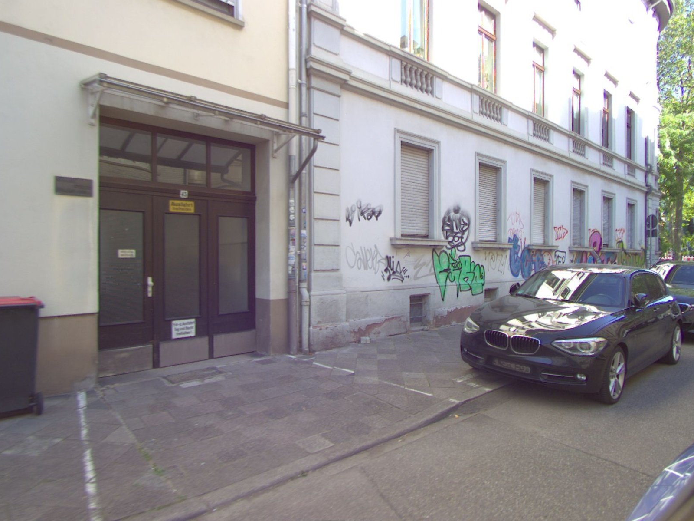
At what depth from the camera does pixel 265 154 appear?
6425 mm

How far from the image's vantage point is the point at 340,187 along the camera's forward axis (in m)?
7.11

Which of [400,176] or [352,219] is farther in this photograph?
[400,176]

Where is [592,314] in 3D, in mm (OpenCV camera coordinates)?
(2747, 587, 4938)

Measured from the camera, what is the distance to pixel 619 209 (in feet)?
53.9

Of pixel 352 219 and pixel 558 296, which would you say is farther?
pixel 352 219

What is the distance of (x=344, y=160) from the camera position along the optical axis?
7339mm

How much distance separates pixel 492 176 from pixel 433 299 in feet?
12.6

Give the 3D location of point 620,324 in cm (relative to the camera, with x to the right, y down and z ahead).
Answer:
(301, 67, 486)

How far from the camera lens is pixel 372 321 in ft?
25.1

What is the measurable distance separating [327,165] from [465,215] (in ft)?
13.4

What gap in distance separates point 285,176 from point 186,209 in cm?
153

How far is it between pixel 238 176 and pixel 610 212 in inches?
583

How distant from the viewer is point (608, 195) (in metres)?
16.2

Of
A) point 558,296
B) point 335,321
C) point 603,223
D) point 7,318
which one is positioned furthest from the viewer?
point 603,223

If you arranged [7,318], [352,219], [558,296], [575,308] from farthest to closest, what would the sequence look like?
1. [352,219]
2. [558,296]
3. [575,308]
4. [7,318]

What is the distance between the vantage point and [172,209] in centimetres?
577

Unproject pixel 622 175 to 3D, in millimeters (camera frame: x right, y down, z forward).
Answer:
(10305, -3063, 16495)

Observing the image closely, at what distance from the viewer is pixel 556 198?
42.1ft

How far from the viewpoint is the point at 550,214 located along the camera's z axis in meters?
12.7

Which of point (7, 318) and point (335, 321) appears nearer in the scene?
point (7, 318)

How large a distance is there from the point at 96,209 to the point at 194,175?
3591 millimetres

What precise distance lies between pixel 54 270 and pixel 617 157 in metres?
18.3
